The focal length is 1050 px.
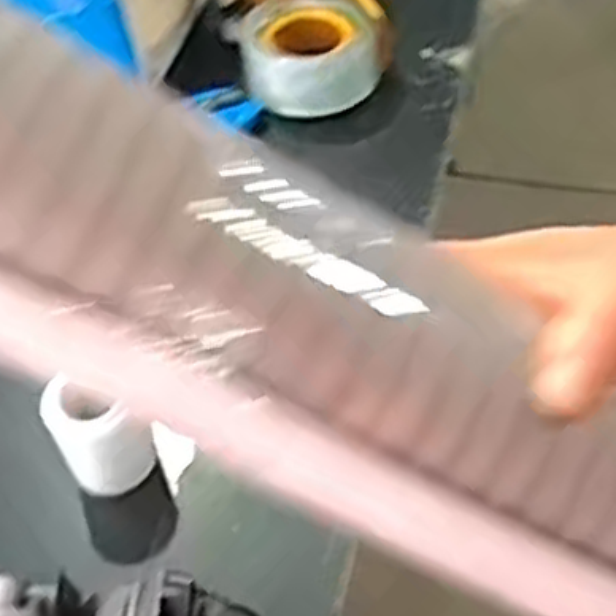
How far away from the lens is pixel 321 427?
0.291 meters

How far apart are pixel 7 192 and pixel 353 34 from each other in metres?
0.566

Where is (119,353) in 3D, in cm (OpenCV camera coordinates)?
(-5.0, 1.2, 28.4)

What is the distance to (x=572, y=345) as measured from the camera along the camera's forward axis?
1.020ft

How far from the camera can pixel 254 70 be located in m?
0.786

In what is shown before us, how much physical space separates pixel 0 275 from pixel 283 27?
618mm

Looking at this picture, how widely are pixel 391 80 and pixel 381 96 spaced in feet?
0.050

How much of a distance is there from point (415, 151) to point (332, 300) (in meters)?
0.523

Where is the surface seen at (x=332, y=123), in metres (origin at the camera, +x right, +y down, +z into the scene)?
(0.020, -0.149, 0.829)

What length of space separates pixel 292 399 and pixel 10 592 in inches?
12.04

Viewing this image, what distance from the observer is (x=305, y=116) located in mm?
809

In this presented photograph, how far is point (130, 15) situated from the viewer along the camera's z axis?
2.498 feet

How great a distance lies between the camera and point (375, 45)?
2.652 feet

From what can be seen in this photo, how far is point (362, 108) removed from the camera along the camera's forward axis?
833 millimetres

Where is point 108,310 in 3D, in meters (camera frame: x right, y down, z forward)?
(-0.051, 0.000, 0.274)

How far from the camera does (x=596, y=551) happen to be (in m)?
0.310

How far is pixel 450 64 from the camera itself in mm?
846
